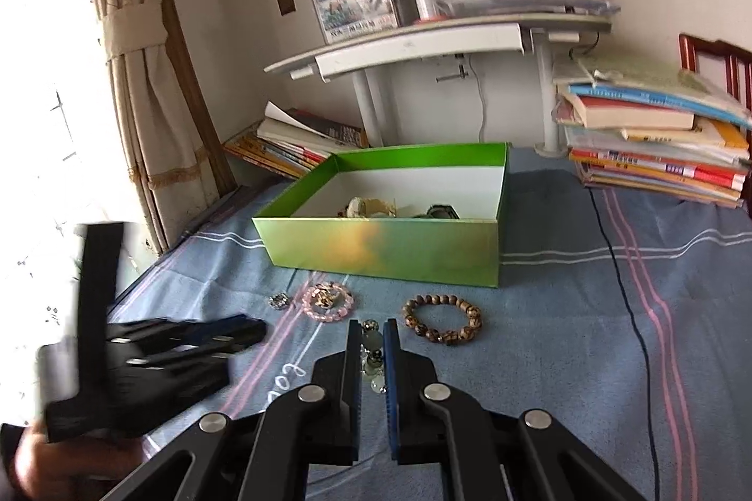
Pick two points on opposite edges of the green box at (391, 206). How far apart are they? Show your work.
Real span ≈ 28.5 cm
Endpoints: (276, 198), (499, 215)
Span in pixels = √((499 - 276)² + (215 - 198)²) = 224 px
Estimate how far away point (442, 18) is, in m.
0.345
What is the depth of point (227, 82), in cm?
62.1
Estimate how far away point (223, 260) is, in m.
0.447
